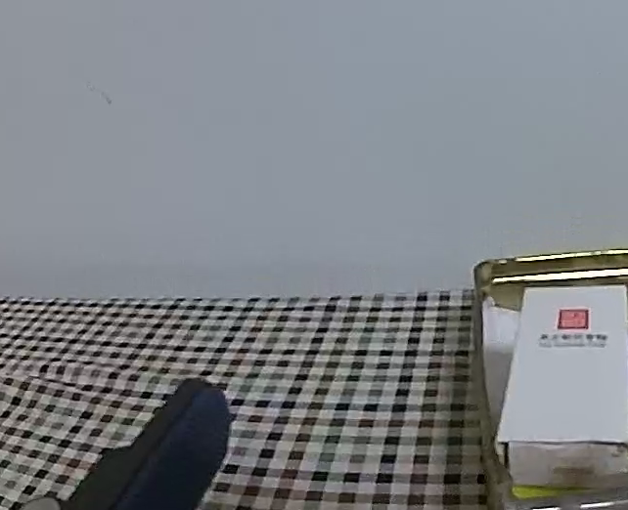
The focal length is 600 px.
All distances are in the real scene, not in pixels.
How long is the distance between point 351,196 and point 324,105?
5.9 centimetres

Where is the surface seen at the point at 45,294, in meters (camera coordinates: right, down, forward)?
(-0.209, 0.033, 0.430)

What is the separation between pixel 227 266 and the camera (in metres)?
0.399

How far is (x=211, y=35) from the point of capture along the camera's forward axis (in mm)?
343

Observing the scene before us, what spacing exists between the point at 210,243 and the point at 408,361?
16.4cm

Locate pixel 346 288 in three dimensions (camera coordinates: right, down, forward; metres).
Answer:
(0.021, 0.022, 0.389)

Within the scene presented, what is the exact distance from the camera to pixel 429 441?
23.6 cm

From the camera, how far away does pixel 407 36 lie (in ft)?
1.061

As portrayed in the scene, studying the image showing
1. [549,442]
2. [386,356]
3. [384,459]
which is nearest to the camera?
[549,442]

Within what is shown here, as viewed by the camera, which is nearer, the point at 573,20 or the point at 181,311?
the point at 573,20

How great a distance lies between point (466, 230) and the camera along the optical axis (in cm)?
36.5

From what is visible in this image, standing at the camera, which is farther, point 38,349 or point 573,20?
point 38,349

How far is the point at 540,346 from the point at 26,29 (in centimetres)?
37.6

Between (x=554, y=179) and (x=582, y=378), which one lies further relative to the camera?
(x=554, y=179)

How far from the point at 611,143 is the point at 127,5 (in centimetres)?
31.5

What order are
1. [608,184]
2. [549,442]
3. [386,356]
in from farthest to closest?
[608,184] → [386,356] → [549,442]

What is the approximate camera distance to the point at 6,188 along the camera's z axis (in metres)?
0.407

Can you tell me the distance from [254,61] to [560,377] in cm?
26.0

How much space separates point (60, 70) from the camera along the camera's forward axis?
36.8cm

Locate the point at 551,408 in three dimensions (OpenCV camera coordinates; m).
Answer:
(0.064, 0.044, 0.155)

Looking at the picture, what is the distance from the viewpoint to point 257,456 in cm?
24.4

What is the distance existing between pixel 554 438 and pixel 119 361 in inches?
9.84

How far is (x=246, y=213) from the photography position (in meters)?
0.383
